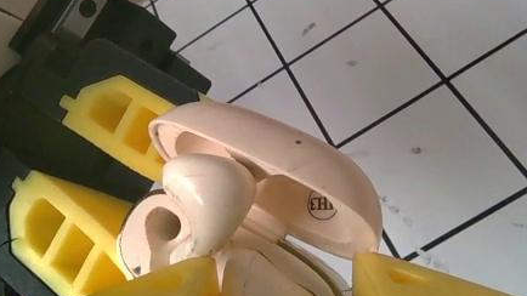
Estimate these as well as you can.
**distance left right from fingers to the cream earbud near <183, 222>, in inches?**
0.8 in to the left

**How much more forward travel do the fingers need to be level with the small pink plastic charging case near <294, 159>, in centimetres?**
~1.4 cm

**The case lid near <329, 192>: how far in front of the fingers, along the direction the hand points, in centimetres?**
~0.9 cm

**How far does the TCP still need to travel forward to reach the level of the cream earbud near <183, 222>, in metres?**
~0.011 m

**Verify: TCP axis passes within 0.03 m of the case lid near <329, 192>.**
yes

